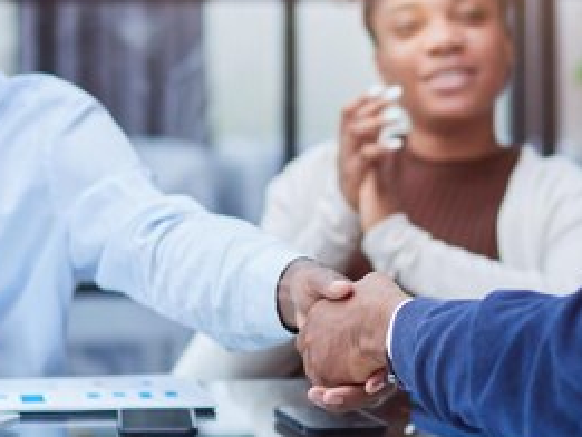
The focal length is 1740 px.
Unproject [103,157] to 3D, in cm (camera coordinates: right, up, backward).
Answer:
(-28, 9, -259)

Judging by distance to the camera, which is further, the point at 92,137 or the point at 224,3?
the point at 224,3

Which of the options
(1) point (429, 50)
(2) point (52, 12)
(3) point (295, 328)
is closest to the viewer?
(3) point (295, 328)

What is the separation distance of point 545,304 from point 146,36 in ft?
9.64

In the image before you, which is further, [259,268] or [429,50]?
[429,50]

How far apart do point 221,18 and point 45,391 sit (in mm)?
2099

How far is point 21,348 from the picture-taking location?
2588 millimetres

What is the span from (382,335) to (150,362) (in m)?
2.64

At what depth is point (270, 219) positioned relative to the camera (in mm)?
3136

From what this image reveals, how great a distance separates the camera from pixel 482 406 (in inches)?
52.5

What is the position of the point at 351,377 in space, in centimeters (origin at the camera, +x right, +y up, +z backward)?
(6, -16, -173)

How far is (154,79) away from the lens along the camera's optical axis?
13.7 feet

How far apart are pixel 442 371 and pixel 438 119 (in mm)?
1799

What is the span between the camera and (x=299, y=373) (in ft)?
8.71

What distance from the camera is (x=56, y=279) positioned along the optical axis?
8.55 feet

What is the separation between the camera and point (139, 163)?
2.59m

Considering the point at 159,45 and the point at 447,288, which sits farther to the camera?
the point at 159,45

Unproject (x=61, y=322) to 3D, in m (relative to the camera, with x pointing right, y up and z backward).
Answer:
(-0.34, -0.15, -2.61)

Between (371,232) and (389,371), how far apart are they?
4.30 feet

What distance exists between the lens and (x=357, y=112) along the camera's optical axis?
300 cm

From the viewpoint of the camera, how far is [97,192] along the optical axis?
256 centimetres

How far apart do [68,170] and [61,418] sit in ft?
2.11

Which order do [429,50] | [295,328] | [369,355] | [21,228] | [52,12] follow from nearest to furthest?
[369,355] → [295,328] → [21,228] → [429,50] → [52,12]
